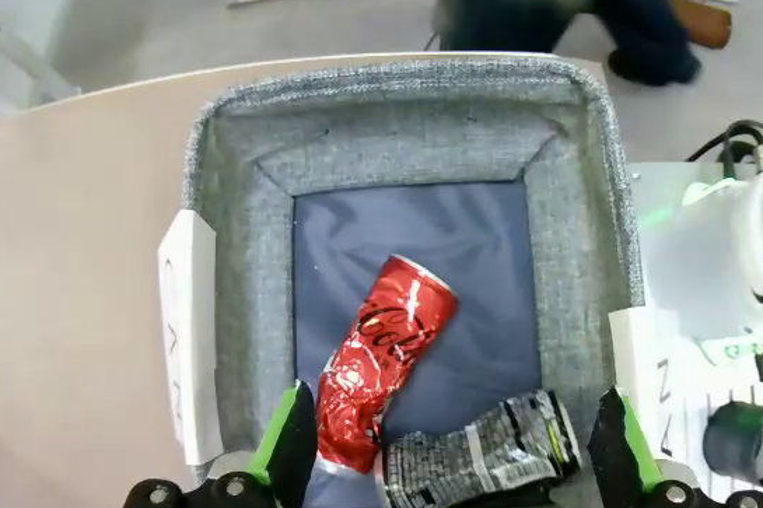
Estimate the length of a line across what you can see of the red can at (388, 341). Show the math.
Actual size ≈ 12.2 cm
Edges: (325, 461), (425, 271)
Apparent size = √((425 − 325)² + (461 − 271)²) = 215 px
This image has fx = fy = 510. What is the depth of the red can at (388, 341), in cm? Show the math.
Distance = focal length × actual size ÷ apparent size = 510 × 12.2 ÷ 215 = 28.9 cm
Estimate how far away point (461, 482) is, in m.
0.26
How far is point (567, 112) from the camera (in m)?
0.28
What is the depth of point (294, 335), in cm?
32.8
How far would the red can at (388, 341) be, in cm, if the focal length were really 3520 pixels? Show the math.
Distance = focal length × actual size ÷ apparent size = 3520 × 12.2 ÷ 215 = 199.7 cm
